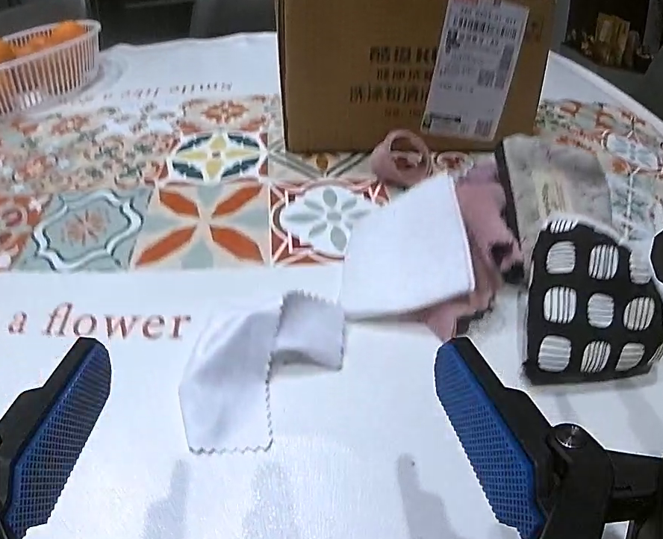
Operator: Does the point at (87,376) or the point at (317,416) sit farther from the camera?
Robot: point at (317,416)
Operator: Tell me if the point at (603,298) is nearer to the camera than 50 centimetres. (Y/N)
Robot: Y.
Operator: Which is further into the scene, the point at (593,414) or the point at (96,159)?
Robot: point at (96,159)
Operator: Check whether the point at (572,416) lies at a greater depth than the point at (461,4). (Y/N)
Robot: N.
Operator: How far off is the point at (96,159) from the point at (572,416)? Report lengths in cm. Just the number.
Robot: 42.3
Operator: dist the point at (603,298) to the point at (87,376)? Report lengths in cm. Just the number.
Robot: 22.9
